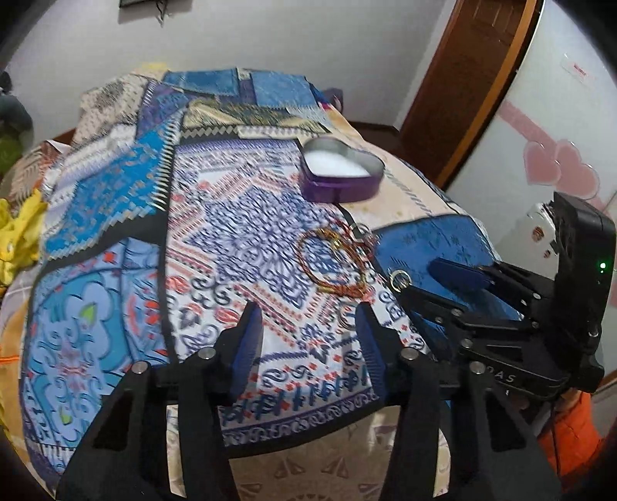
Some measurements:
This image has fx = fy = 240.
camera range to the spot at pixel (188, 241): 6.8 inches
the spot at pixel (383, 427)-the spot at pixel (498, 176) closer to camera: the spot at pixel (383, 427)
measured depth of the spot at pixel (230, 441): 3.3 inches
